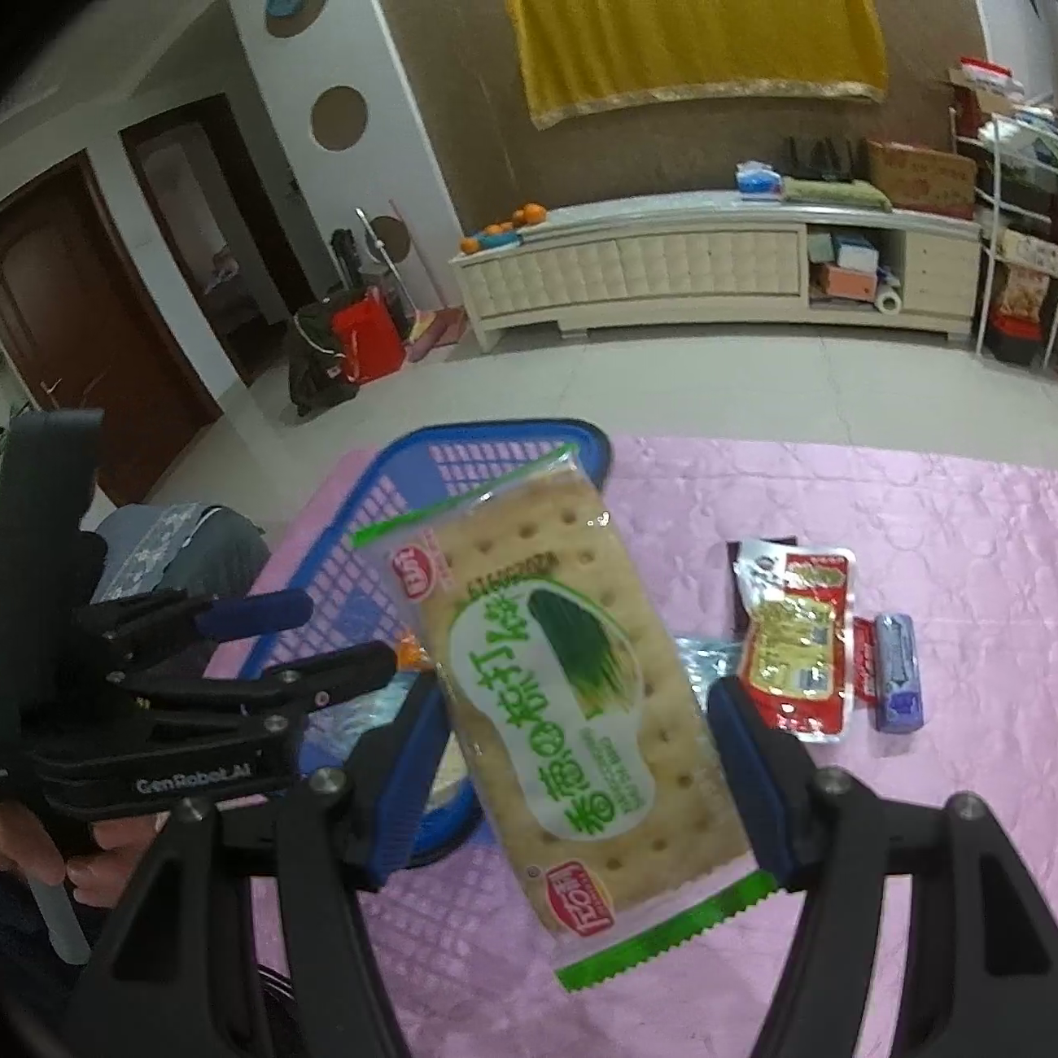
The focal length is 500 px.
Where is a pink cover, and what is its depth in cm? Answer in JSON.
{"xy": [985, 652], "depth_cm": 25.3}
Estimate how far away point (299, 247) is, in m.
2.389
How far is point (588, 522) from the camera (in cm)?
13.6
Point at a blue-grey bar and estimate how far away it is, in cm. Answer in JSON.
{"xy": [899, 672], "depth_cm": 25.0}
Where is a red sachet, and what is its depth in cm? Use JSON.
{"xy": [802, 652], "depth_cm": 27.8}
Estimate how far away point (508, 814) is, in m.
0.106
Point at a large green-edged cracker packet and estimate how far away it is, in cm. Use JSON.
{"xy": [545, 587], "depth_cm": 12.8}
